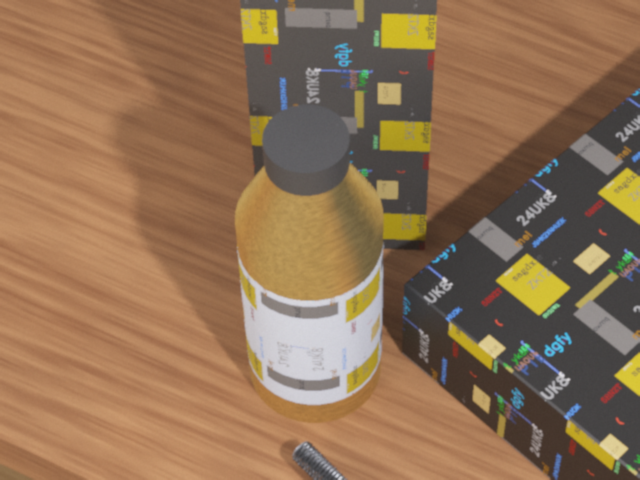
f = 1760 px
For the bottle near 311,270 versus the point at 175,323, closer to the camera is the bottle near 311,270.
From where the picture was taken, the point at 441,457 is about 69.9cm away.
Going straight from the point at 633,150 to the bottle near 311,270 covers 17.0cm.
From the lens, the point at 612,353 is about 66.3cm away.
The point at 633,150 appears at a camera distance of 71.9cm.
Relative to the camera, the point at 216,151 sits at a depth of 79.0cm.
The camera sees the point at 626,200 at a depth of 70.5cm.
By my estimate, the point at 352,70 is 66.2cm from the camera.
